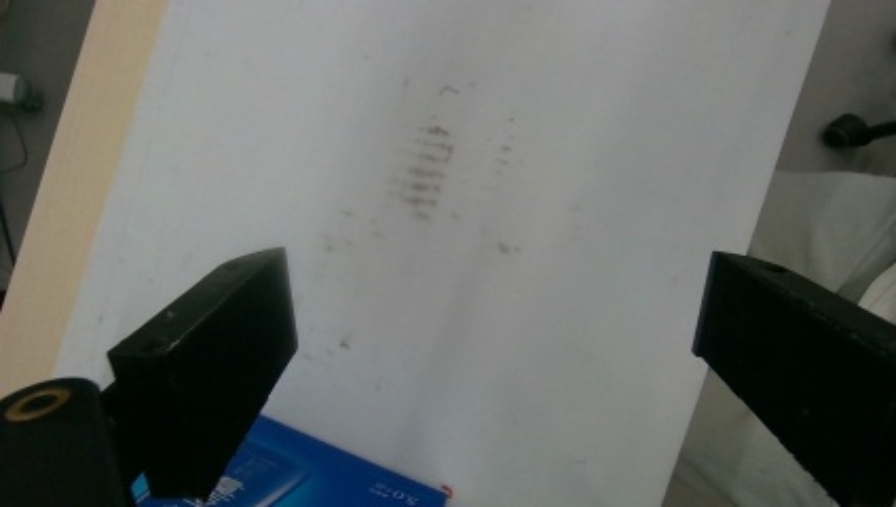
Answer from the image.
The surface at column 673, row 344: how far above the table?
~0.0 inches
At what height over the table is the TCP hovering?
~9.1 inches
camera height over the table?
~13.6 inches
